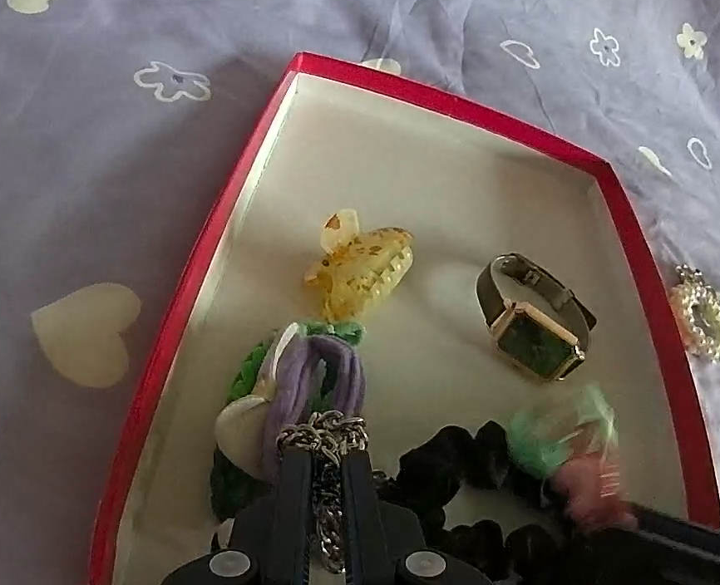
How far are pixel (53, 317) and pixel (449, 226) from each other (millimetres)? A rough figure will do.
~181 mm.

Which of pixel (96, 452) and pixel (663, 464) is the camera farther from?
Pixel (663, 464).

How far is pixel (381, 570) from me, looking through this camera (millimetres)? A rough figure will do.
~74 mm.

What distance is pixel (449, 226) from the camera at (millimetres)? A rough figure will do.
~249 mm.

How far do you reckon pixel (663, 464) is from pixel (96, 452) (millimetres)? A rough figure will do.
~220 mm.

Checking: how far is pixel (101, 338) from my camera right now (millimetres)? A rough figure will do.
~149 mm.

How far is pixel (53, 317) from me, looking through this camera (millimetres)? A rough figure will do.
~146 mm.

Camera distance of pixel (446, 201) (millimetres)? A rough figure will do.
~262 mm.

